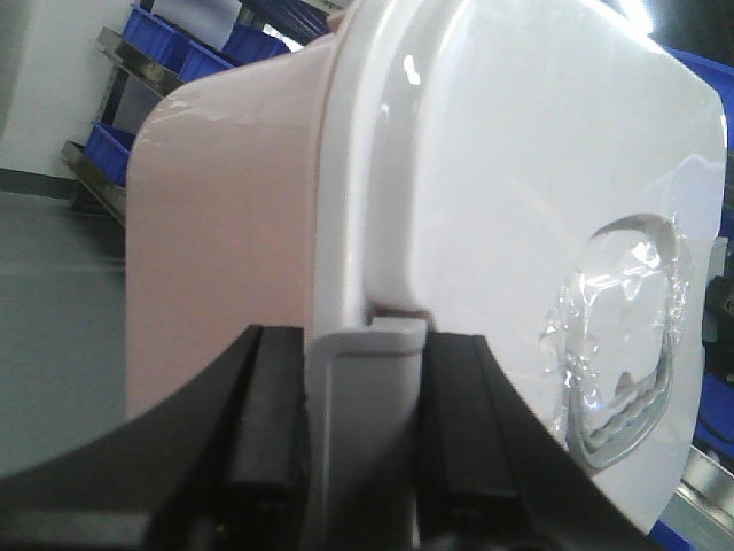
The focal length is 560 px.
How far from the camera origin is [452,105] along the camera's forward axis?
0.377ft

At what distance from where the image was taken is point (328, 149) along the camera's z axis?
11.2 centimetres

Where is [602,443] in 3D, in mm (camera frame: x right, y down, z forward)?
(102, 79, 234)

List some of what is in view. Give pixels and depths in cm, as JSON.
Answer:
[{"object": "grey clip", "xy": [369, 340], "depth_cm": 10.3}, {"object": "white bin", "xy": [459, 172], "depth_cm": 12.2}]

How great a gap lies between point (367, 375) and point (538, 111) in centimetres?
8.7

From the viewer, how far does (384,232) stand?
0.358 feet

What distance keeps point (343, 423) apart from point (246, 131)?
0.322ft

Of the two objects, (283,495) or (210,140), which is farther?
(210,140)

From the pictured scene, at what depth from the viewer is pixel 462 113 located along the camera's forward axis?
0.388 ft

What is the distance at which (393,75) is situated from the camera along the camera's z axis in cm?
11.2

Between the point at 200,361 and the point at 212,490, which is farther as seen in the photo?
the point at 200,361

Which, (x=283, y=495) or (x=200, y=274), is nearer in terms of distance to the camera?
(x=283, y=495)

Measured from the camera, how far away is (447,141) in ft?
0.379

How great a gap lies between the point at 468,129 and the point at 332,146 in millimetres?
31

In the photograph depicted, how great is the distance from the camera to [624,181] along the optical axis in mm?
199

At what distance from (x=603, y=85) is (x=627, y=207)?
0.051 metres

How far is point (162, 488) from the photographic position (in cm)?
6.3

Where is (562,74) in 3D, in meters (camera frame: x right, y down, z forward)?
(0.057, -0.047, 0.154)
